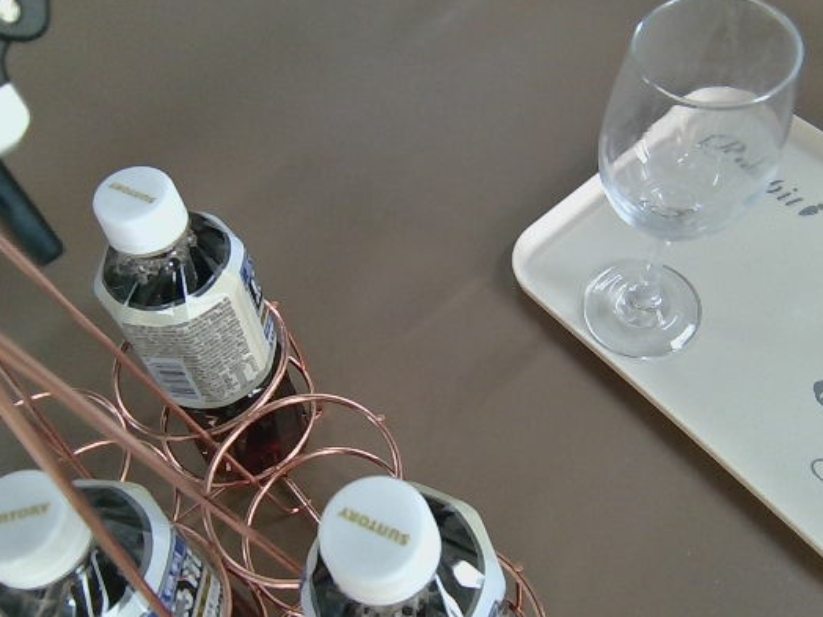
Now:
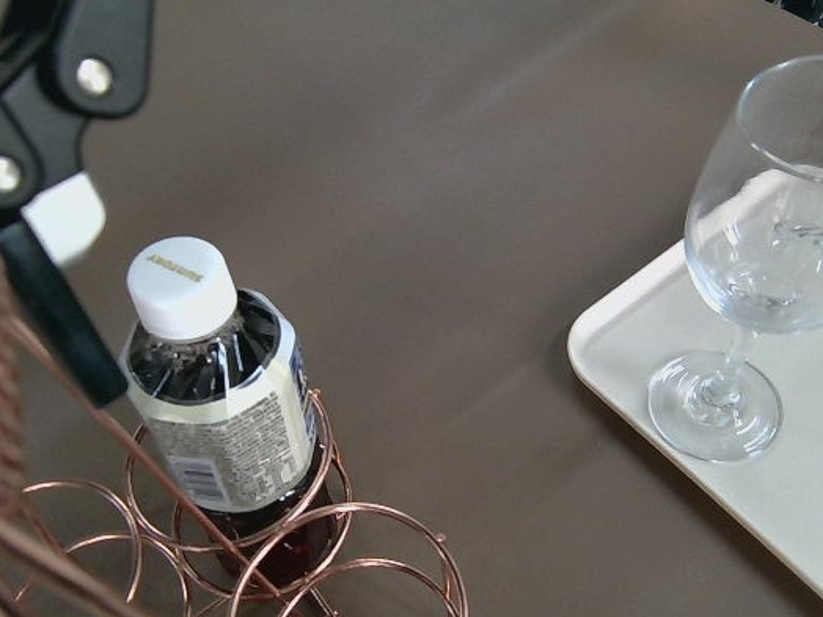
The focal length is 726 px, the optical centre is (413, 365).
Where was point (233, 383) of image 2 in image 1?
[190, 291]
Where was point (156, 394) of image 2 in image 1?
[127, 303]
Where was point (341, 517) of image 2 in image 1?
[306, 414]
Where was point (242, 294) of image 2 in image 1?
[196, 215]
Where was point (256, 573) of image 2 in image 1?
[231, 460]
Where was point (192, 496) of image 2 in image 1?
[170, 395]
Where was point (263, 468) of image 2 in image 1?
[226, 366]
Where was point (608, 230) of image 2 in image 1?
[554, 148]
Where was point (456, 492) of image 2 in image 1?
[410, 393]
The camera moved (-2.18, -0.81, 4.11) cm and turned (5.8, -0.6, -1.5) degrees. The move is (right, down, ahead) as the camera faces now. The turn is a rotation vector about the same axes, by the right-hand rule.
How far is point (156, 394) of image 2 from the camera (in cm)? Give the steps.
Match in image 1: (127, 303)
Lens distortion: small
With the camera's turn undone = (127, 303) rotated by (-5.8, 0.6, 1.5) degrees = (138, 369)
Shift in y = 369 - 394 = -25 px
Pixels from centre = 369 - 365 = 4 px
Depth = (focal length * move down - pixels from centre * move ahead) / shift = (726 * (-0.81) - 4 * 4.11) / (-25) = (-588.06 - 16.44) / (-25) = -604.5 / (-25) = 24.2 cm
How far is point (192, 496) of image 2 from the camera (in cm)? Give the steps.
Match in image 1: (170, 395)
Lens distortion: small
With the camera's turn undone = (170, 395) rotated by (-5.8, 0.6, 1.5) degrees = (175, 463)
Shift in y = 463 - 496 = -33 px
Pixels from centre = 463 - 365 = 98 px
Depth = (focal length * move down - pixels from centre * move ahead) / shift = (726 * (-0.81) - 98 * 4.11) / (-33) = (-588.06 - 402.78) / (-33) = -990.84 / (-33) = 30.0 cm
